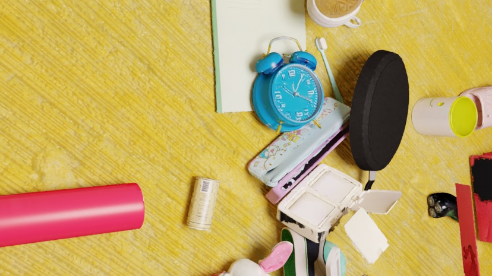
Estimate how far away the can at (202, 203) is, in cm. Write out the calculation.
Edges: (207, 178), (197, 229)
True span ≈ 8.3 cm
Span in pixels = √((207 - 197)² + (229 - 178)²) = 52 px
Focal length ≈ 550 px
Distance = focal length · true span / span in pixels = 550 · 8.3 / 52 = 87.8 cm
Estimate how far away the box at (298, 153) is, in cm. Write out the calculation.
Edges: (262, 182), (347, 105)
True span ≈ 19.9 cm
Span in pixels = √((347 - 262)² + (182 - 105)²) = 115 px
Distance = focal length · true span / span in pixels = 550 · 19.9 / 115 = 95.2 cm
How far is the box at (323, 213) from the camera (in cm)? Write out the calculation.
Edges: (276, 205), (388, 246)
True span ≈ 19.8 cm
Span in pixels = √((388 - 276)² + (246 - 205)²) = 119 px
Distance = focal length · true span / span in pixels = 550 · 19.8 / 119 = 91.5 cm
